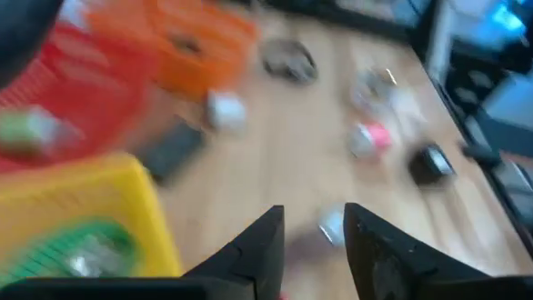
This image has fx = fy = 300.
the red basket at [85, 78] target offset from the gripper tips - 213 mm to the left, then 39 mm up, then 203 mm forward
